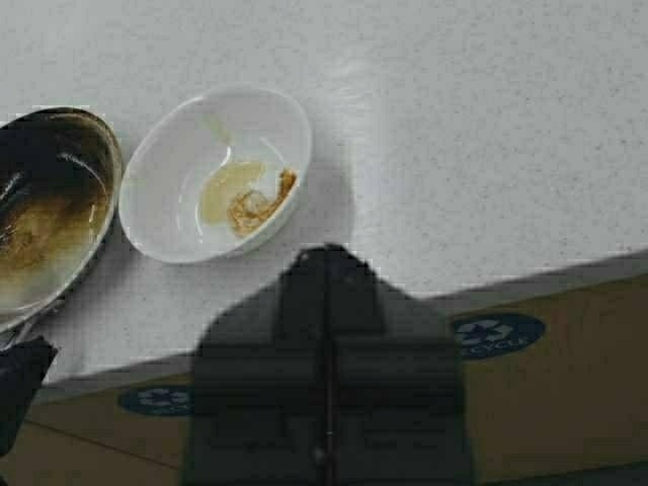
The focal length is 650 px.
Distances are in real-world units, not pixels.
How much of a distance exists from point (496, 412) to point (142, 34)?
1.638 feet

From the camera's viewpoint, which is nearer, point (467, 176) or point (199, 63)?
point (467, 176)

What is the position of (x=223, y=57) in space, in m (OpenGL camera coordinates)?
(-0.105, 0.138, -0.525)

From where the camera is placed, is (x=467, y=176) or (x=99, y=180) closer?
(x=467, y=176)

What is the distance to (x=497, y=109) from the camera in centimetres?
41.4

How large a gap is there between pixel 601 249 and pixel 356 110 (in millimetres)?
190

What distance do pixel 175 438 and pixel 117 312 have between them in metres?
0.241

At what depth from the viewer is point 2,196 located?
0.520 metres

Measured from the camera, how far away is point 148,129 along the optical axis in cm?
51.4

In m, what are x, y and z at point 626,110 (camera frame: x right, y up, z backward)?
(0.161, 0.069, -0.383)

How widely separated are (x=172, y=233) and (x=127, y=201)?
36 mm

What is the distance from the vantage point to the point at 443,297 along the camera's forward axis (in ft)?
1.224

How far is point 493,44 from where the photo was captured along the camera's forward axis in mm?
440

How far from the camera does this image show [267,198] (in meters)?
0.431

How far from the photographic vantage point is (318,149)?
17.57 inches

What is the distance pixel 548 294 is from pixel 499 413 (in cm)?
30.0

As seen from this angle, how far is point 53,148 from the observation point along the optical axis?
0.515 m

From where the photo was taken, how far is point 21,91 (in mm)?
599

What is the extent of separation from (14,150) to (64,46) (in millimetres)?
146

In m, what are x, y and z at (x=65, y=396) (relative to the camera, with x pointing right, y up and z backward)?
(-0.203, -0.120, -0.457)

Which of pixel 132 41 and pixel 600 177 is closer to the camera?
pixel 600 177
